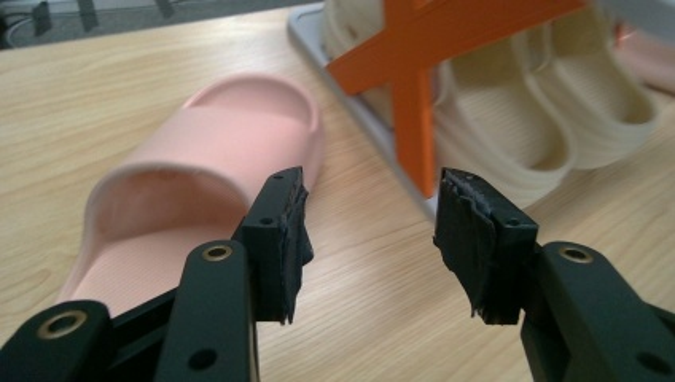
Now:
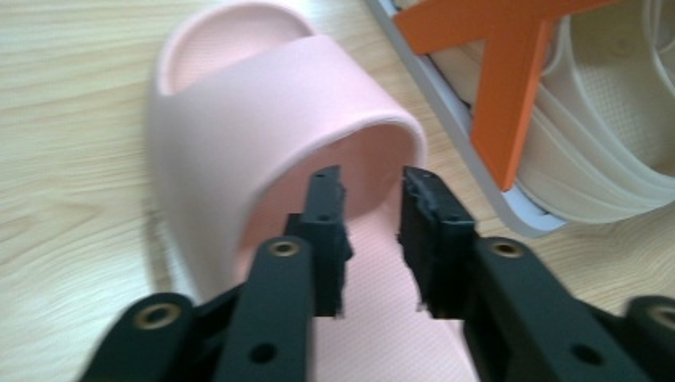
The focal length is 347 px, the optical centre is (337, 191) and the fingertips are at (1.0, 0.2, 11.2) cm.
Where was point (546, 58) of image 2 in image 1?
[436, 91]
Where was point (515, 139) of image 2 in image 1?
[424, 156]
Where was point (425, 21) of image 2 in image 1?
[349, 69]
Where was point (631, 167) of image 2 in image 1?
[509, 169]
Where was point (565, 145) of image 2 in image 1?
[463, 156]
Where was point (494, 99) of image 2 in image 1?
[405, 126]
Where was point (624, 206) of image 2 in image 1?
[515, 198]
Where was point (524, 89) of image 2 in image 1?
[420, 118]
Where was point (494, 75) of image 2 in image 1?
[401, 109]
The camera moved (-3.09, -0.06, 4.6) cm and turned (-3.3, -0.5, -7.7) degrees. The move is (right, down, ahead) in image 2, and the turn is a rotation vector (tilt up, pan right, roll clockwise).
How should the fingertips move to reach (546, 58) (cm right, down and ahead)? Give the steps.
Match in image 1: (436, 91)
Lens distortion: small
Without the rotation = (436, 91) rotated by (3.3, 0.5, 7.7) degrees = (455, 84)
Parallax in x = 455 − 546 = -91 px
Pixels from centre = 455 − 337 = 118 px
Depth = (focal length × move right − pixels from centre × move ahead) ÷ parallax = (347 × (-3.09) − 118 × 4.6) ÷ (-91) = (-1072.23 − 542.8) ÷ (-91) = -1615.03 ÷ (-91) = 17.7 cm
Right of the camera ≈ 10.8 cm
Down from the camera ≈ -6.9 cm
From the fingertips = (right, down, depth) − fingertips = (10.8, -6.9, 17.7) − (1.0, 0.2, 11.2) = (9.8, -7.1, 6.5) cm
If I closed now, would that point be between the fingertips? no
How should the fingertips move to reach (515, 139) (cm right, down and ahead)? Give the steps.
Match in image 1: (424, 156)
Lens distortion: small
Without the rotation = (424, 156) rotated by (3.3, 0.5, 7.7) degrees = (433, 148)
Parallax in x = 433 − 515 = -82 px
Pixels from centre = 433 − 337 = 96 px
Depth = (focal length × move right − pixels from centre × move ahead) ÷ parallax = (347 × (-3.09) − 96 × 4.6) ÷ (-82) = (-1072.23 − 441.6) ÷ (-82) = -1513.83 ÷ (-82) = 18.5 cm
Right of the camera = (x − centre x) × depth ÷ focal length = (515 − 337) × 18.5 ÷ 347 = 9.5 cm
Down from the camera = (y − centre y) × depth ÷ focal length = (139 − 191) × 18.5 ÷ 347 = -2.8 cm
From the fingertips = (right, down, depth) − fingertips = (9.5, -2.8, 18.5) − (1.0, 0.2, 11.2) = (8.5, -3.0, 7.3) cm
If I closed now, would that point be between the fingertips? no
